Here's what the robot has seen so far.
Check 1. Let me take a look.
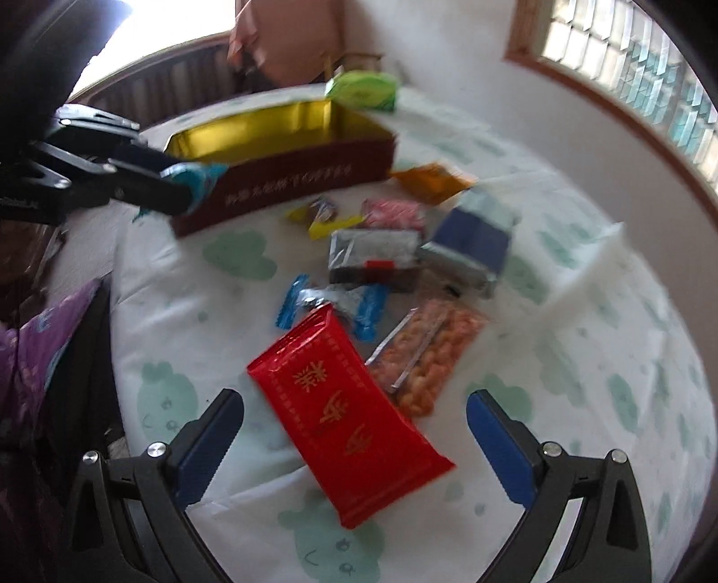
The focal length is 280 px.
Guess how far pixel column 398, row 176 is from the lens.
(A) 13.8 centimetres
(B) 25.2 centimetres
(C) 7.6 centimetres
(B) 25.2 centimetres

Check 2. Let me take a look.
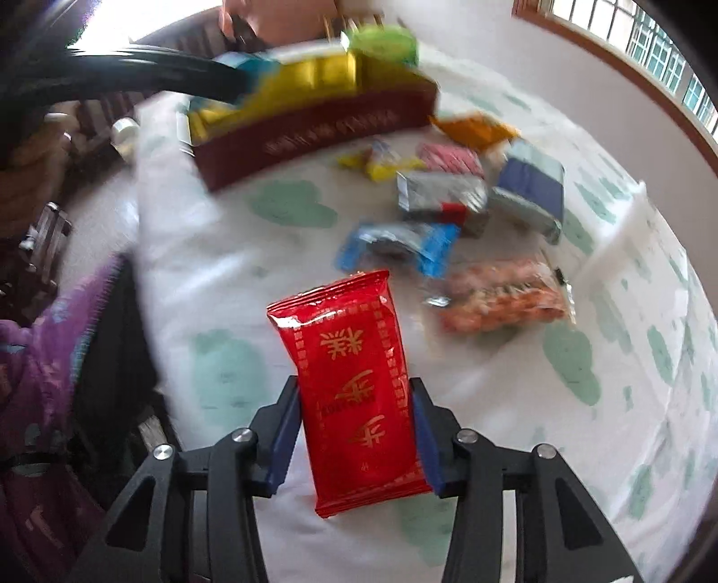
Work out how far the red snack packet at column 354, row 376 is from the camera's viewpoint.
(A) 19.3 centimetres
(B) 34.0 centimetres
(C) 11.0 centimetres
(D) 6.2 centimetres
(C) 11.0 centimetres

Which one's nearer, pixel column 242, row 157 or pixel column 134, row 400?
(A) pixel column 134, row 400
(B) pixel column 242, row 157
(A) pixel column 134, row 400

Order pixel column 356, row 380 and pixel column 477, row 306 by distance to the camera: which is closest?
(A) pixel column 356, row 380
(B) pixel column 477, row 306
(A) pixel column 356, row 380

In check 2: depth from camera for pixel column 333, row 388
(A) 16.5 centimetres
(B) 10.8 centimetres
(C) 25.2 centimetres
(B) 10.8 centimetres

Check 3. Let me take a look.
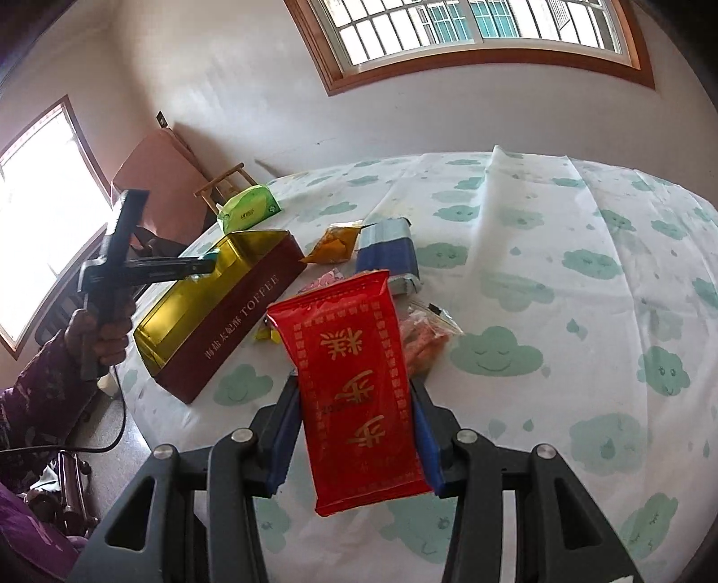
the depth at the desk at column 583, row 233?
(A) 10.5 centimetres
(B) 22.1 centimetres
(B) 22.1 centimetres

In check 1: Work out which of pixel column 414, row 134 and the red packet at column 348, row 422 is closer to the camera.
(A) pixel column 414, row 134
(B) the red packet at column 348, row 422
(B) the red packet at column 348, row 422

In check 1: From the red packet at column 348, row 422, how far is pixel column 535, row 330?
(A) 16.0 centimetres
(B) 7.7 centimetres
(A) 16.0 centimetres

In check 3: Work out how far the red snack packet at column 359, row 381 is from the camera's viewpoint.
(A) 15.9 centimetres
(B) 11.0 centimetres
(B) 11.0 centimetres

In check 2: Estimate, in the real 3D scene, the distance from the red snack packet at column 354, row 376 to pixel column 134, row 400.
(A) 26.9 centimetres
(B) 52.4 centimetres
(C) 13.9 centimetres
(C) 13.9 centimetres

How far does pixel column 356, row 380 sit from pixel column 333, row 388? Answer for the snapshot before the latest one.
1.0 centimetres.

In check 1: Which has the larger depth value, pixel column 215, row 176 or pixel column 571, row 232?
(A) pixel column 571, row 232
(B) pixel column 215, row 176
(A) pixel column 571, row 232

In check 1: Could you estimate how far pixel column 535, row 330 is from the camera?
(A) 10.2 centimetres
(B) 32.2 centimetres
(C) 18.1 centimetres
(C) 18.1 centimetres

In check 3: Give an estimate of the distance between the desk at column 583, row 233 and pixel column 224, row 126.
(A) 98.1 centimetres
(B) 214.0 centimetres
(B) 214.0 centimetres

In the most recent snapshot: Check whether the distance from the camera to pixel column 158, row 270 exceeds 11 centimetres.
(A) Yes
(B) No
(A) Yes

